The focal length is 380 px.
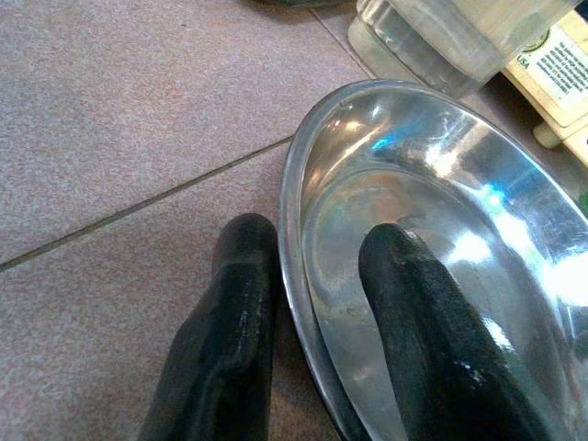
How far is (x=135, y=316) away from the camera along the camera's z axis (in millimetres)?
89

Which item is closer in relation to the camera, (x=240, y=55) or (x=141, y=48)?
(x=141, y=48)

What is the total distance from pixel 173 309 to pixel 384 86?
114mm

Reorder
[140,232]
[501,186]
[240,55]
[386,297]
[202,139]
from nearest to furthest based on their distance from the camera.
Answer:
[386,297], [140,232], [202,139], [240,55], [501,186]

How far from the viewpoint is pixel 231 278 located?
75mm

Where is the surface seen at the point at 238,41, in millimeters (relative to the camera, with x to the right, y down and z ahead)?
(-24, -76, 155)

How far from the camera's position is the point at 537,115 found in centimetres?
27.6

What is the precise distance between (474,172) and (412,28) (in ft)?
0.255

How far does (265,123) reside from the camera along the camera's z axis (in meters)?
0.140

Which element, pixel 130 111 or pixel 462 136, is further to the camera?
pixel 462 136

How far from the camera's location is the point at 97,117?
0.109 meters

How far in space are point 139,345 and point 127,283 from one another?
0.016 metres

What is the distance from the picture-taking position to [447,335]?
0.194ft

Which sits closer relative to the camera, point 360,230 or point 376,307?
point 376,307

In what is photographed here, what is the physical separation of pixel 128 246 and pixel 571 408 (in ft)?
0.560

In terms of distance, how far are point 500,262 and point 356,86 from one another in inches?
4.27

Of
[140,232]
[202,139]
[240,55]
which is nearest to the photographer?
[140,232]

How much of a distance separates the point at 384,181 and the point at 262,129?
5.9cm

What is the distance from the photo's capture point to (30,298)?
0.268 feet

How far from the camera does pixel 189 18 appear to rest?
148 mm

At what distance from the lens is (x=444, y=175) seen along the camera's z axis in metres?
0.177

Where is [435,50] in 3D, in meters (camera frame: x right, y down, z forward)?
(0.070, -0.086, 0.185)

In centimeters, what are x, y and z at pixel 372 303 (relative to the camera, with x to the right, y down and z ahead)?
(1.8, 1.9, 8.7)
